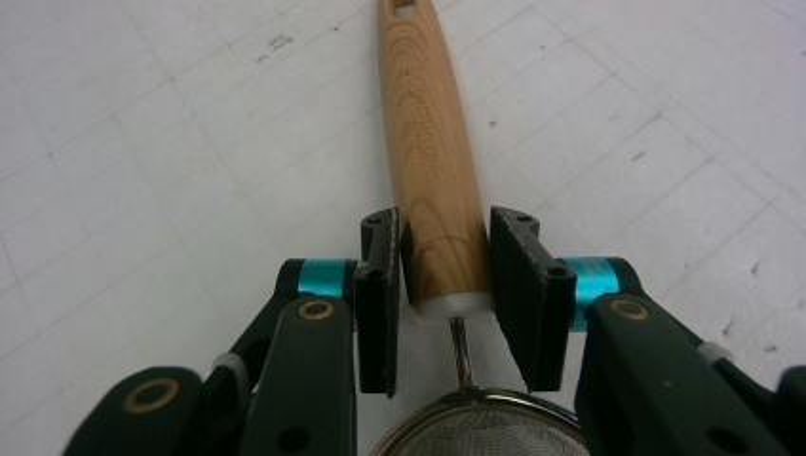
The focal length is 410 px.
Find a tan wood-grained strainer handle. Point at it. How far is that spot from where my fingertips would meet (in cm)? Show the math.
Where the fingertips would meet: at (435, 251), depth ≈ 11.2 cm
Tan wood-grained strainer handle: at (432, 160), depth ≈ 9.4 cm
Forward = object depth − fingertip depth = 9.4 − 11.2 = -1.8 cm
Right of the fingertips ≈ -0.2 cm
Down from the fingertips ≈ -2.2 cm
Straight-line distance = √(forward² + right² + down²) = √((-1.8)² + (-0.2)² + (-2.2)²) = 2.8 cm
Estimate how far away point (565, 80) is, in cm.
13.4
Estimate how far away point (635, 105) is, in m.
0.129
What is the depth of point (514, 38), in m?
0.141
